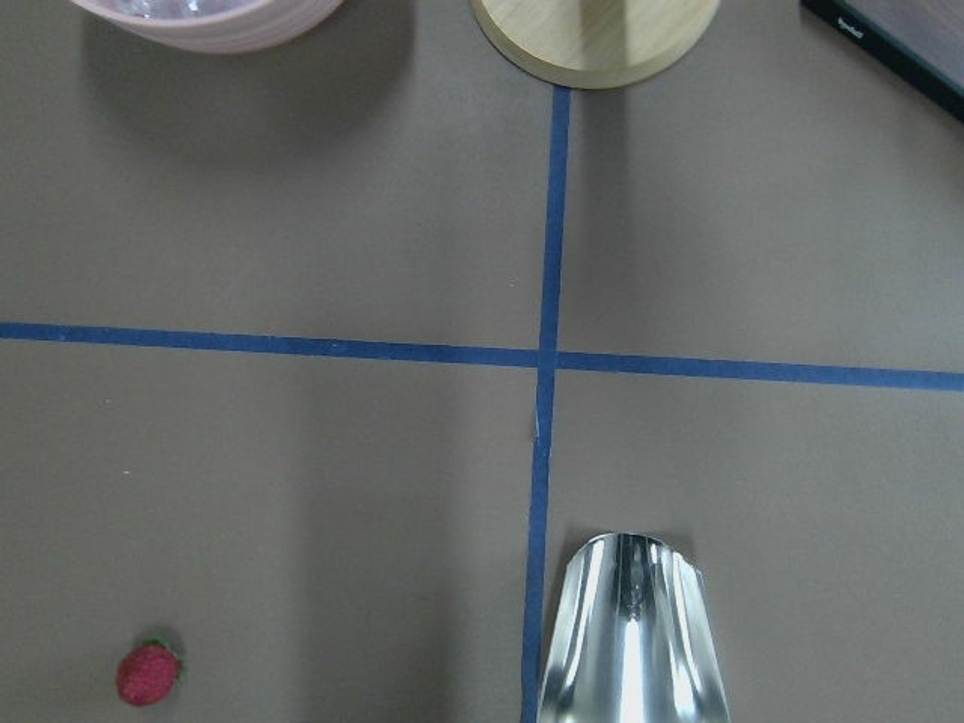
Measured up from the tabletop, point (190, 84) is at 0.0 centimeters.
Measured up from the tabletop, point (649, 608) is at 1.5 centimeters.
